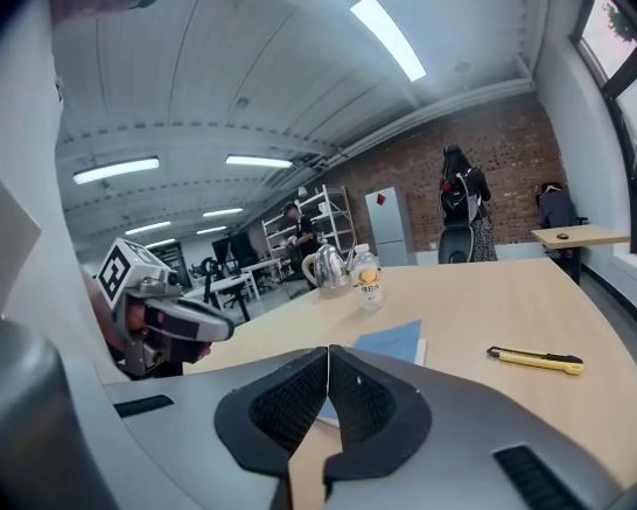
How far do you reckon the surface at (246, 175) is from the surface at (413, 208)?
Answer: approximately 346.1 cm
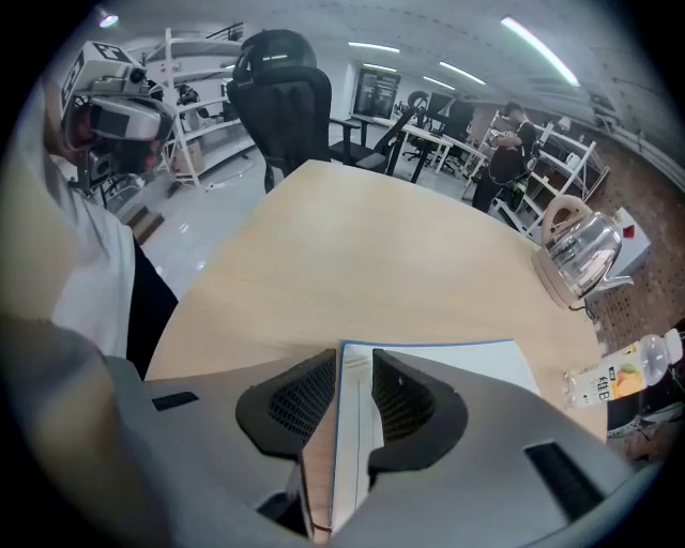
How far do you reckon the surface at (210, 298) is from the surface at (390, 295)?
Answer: approximately 17.5 cm
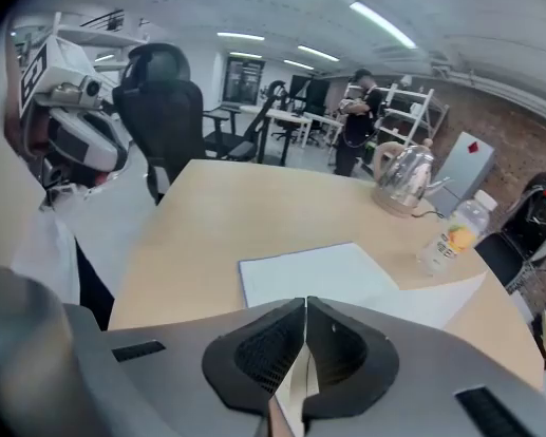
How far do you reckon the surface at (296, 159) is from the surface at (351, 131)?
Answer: approximately 122.6 cm
